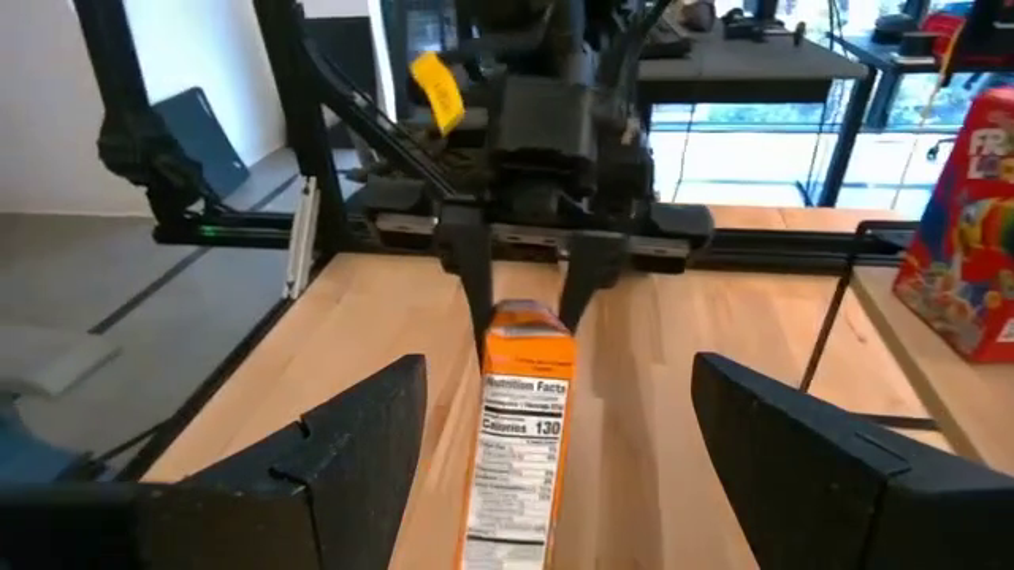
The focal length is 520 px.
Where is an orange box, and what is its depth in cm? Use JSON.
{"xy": [523, 433], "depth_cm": 21.5}
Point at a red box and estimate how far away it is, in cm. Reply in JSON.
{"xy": [956, 276], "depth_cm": 27.8}
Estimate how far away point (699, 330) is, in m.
0.533
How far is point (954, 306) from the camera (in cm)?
27.9
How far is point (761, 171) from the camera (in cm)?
292.3
